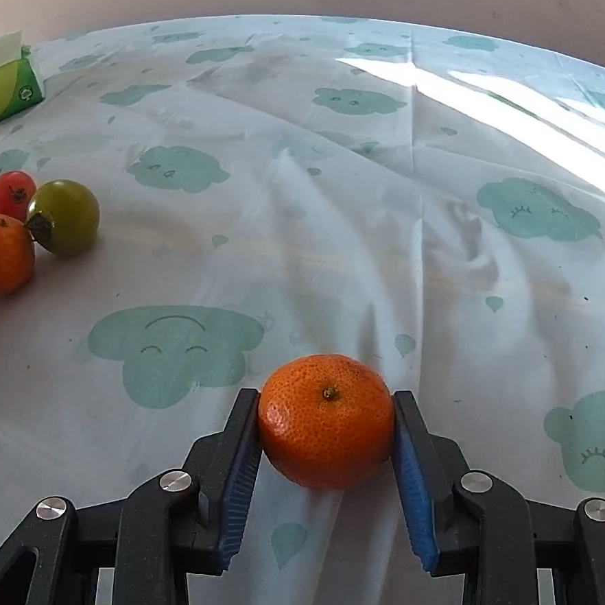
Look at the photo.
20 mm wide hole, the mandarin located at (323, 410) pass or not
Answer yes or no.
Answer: no
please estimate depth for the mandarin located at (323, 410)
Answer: around 100 mm
